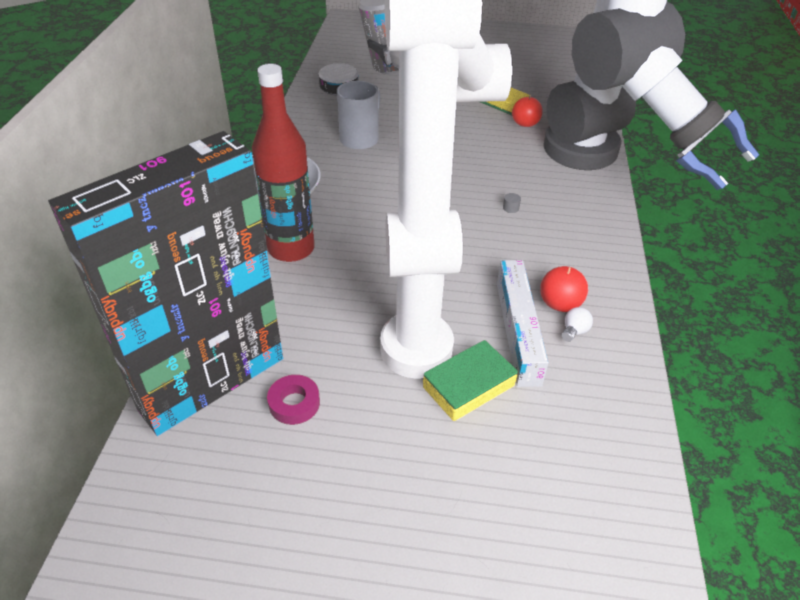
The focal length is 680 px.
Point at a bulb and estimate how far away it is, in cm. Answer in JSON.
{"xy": [576, 323], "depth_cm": 94.7}
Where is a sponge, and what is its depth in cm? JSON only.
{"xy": [469, 379], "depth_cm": 87.2}
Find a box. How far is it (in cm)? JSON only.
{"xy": [177, 275], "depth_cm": 72.0}
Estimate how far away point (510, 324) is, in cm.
94.1
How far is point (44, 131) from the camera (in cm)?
118.9
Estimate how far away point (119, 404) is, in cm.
157.3
